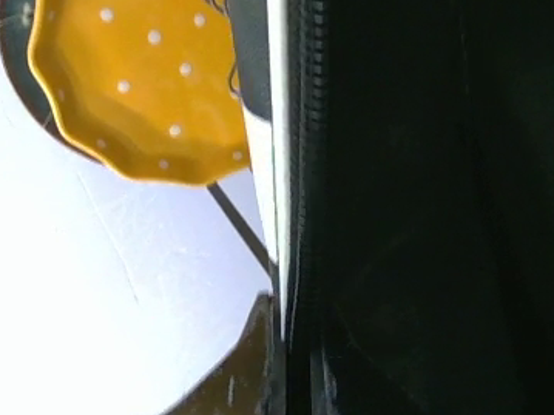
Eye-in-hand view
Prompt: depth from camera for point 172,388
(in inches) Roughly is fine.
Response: 27

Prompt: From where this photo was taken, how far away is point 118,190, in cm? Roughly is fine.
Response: 62

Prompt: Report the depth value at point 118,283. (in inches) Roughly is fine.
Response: 25

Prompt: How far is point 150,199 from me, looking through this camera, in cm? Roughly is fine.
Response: 63

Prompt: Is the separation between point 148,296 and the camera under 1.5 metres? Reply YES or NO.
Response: YES.

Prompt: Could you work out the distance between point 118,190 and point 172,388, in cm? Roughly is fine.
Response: 24

